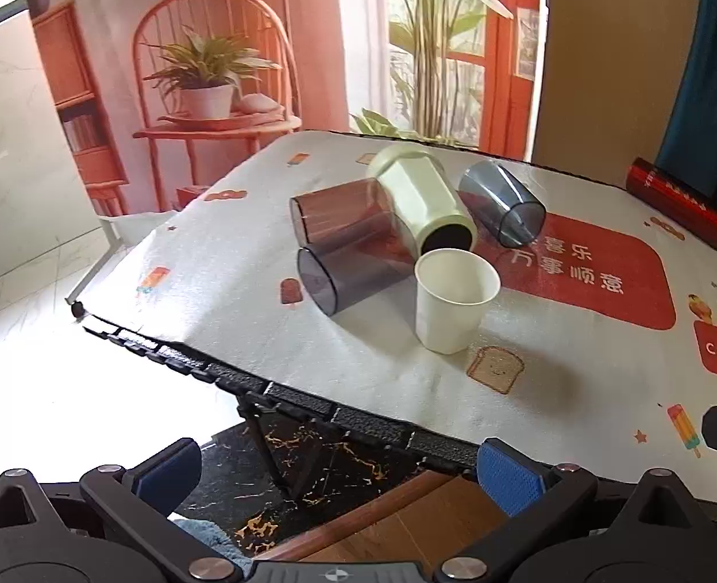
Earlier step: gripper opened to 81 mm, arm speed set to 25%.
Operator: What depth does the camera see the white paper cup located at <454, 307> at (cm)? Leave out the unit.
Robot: 30.4
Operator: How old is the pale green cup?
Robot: Can't tell from the photo.
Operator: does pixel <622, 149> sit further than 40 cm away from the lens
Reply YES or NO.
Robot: YES
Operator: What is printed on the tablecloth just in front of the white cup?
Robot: A slice of bread with a smiling face is printed there.
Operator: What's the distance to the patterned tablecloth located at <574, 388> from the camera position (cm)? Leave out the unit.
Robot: 31.9
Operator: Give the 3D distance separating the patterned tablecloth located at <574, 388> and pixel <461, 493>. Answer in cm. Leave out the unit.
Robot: 50.1
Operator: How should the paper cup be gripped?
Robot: Gently, so it isn't crushed.
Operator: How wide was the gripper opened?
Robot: 81 mm
